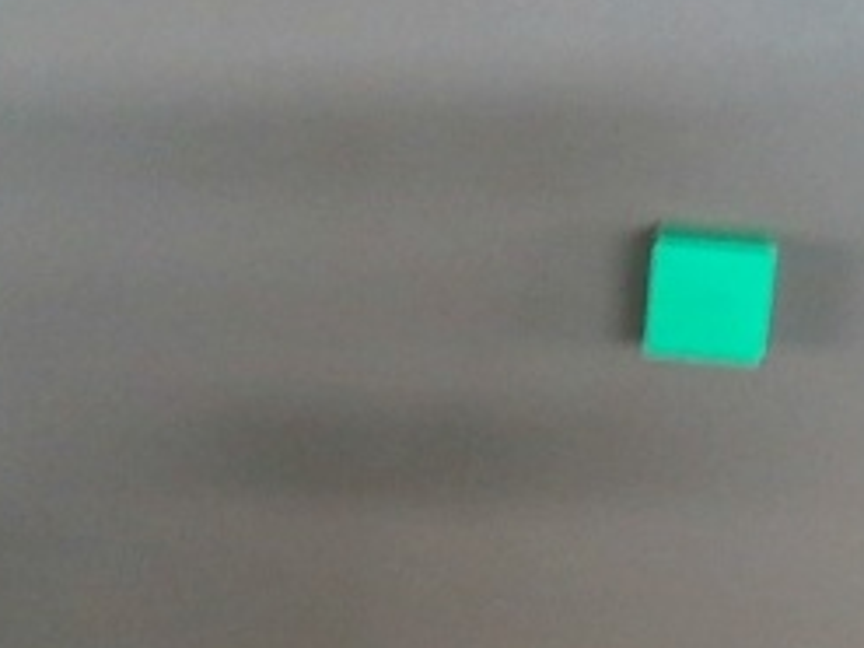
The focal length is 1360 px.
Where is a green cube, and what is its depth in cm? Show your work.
Location: (715, 285)
Opposite edges: (705, 361), (717, 232)
Apparent size = √((717 - 705)² + (361 - 232)²) = 130 px
Actual size ≈ 3.9 cm
Depth = focal length · actual size / apparent size = 1360 · 3.9 / 130 = 40.8 cm
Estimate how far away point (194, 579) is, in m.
0.487
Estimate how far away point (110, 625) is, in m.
0.496
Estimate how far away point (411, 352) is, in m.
0.451
